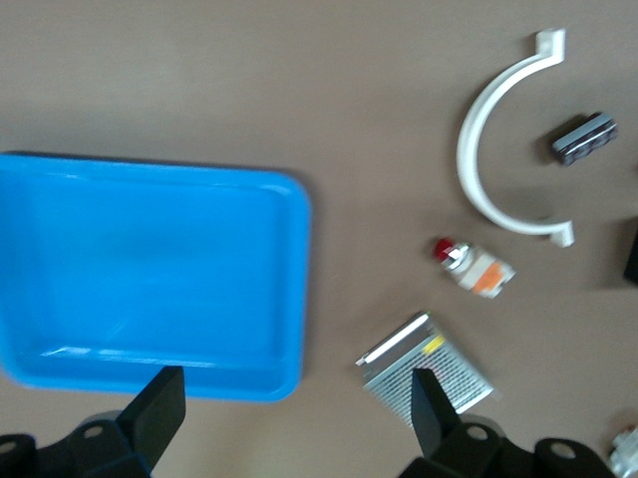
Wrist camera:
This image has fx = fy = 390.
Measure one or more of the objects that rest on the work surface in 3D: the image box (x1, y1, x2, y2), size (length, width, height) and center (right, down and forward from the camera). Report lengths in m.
white curved handle: [457, 29, 574, 247]; [0.195, 0.099, 0.025]; [0.178, -0.077, 0.358] m
black object: [547, 113, 618, 166]; [0.054, 0.028, 0.022]; [0.239, -0.094, 0.353] m
small bottle: [433, 238, 515, 298]; [0.081, 0.041, 0.028]; [0.153, 0.025, 0.394] m

